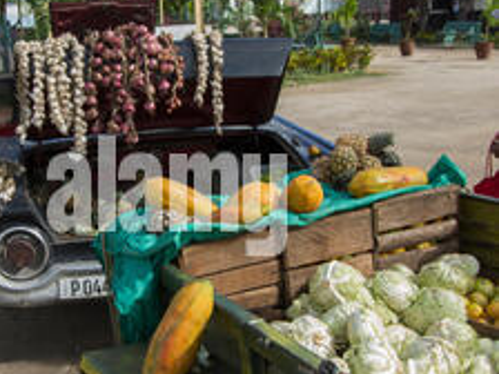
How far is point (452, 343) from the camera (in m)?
2.949
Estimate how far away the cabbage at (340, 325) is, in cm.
301.4
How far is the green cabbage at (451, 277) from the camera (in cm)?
337.9
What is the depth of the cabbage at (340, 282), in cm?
321.3
